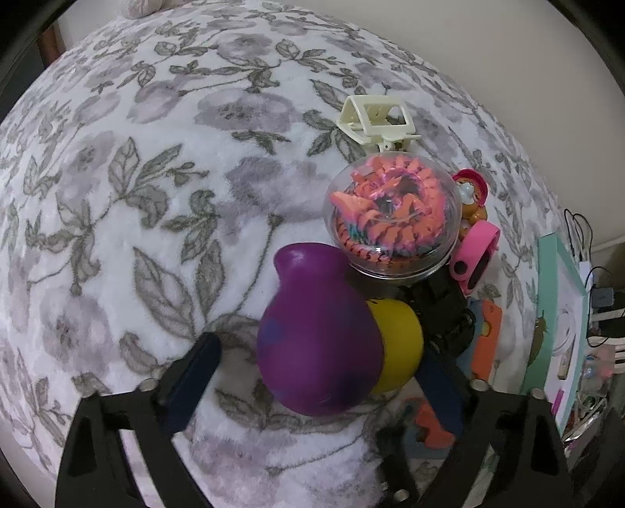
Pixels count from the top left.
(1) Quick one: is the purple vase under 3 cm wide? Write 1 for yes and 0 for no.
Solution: 0
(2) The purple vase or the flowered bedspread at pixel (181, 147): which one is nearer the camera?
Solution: The purple vase
